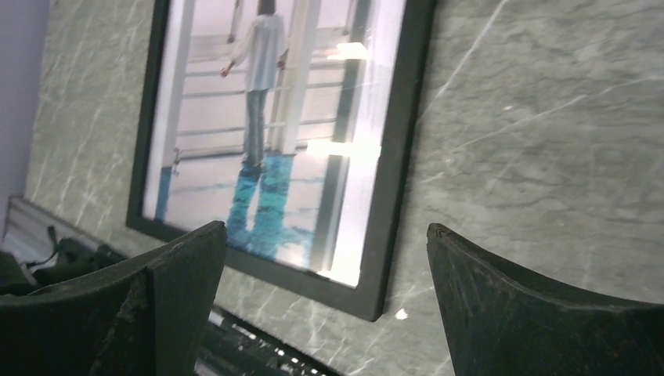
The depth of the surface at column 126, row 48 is 46.0 centimeters.
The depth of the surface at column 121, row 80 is 46.3 centimeters.
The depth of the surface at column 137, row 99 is 44.7 centimeters.
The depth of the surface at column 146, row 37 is 44.2 centimeters.
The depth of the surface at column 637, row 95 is 21.4 centimeters.
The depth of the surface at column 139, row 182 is 41.5 centimeters.
